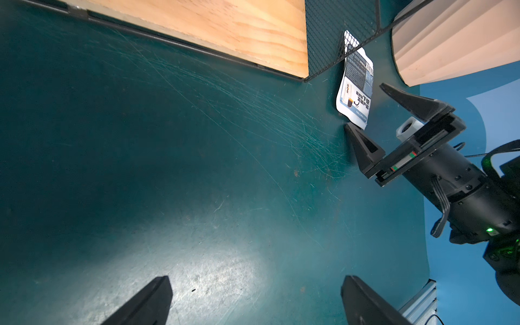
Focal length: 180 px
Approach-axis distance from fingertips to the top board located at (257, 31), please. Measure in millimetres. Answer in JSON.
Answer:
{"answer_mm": 165}
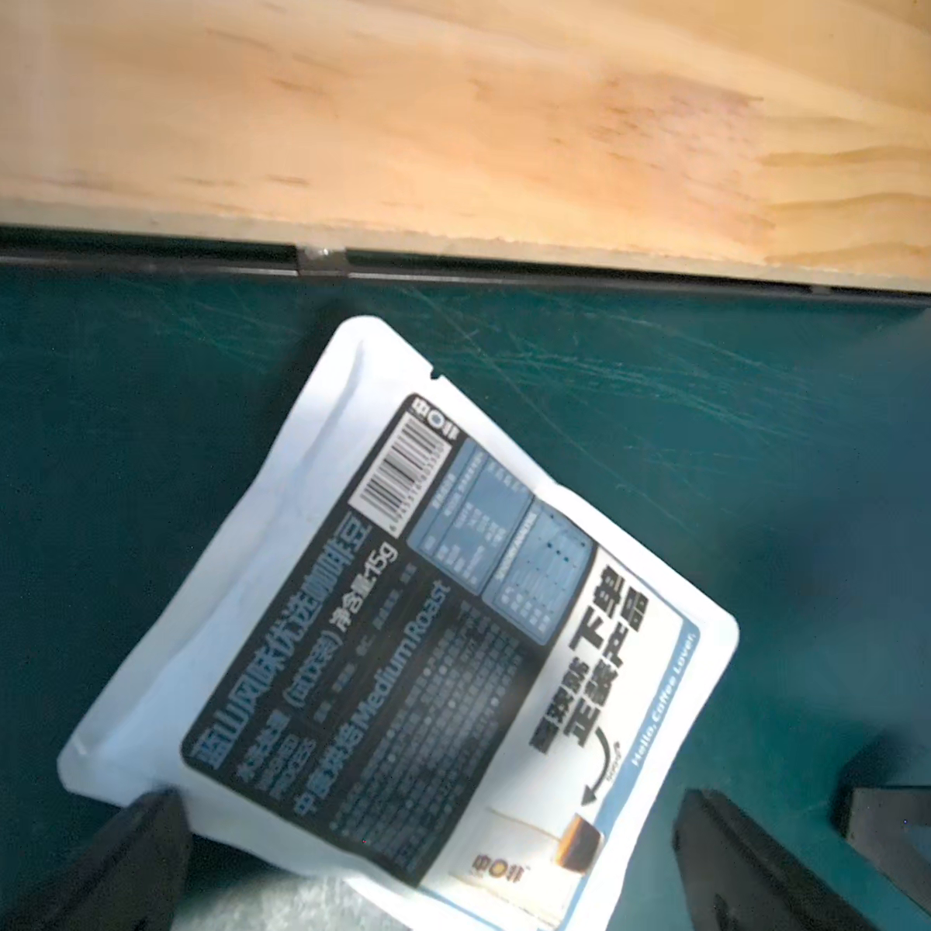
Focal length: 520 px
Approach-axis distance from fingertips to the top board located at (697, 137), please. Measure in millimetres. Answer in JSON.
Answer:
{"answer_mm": 90}
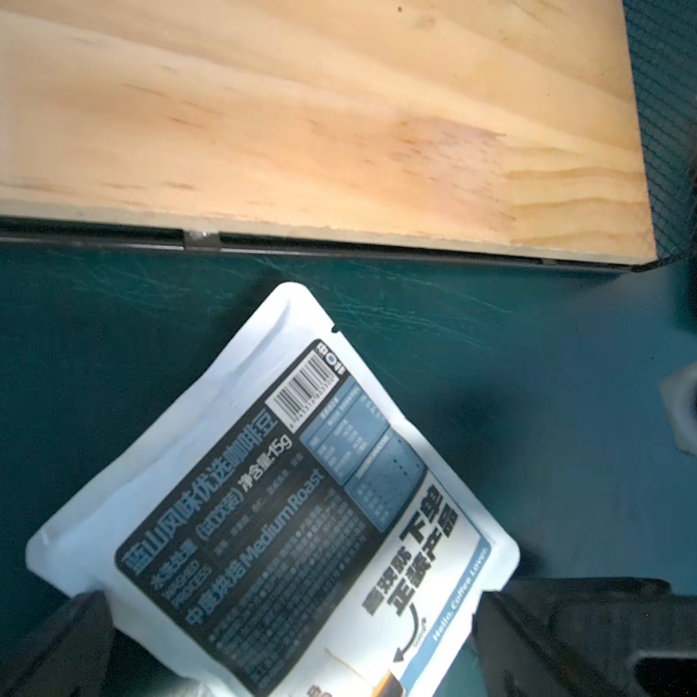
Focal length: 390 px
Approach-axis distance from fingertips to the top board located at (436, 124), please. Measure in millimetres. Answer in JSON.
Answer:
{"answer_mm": 94}
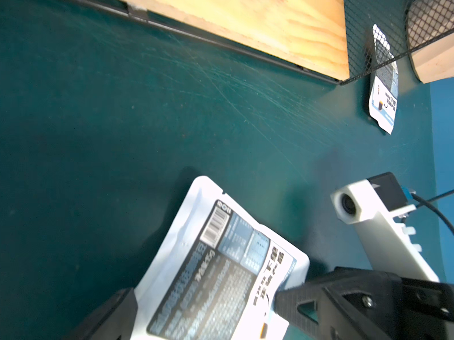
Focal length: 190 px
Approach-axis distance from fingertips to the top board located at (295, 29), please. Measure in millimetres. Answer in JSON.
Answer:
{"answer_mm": 134}
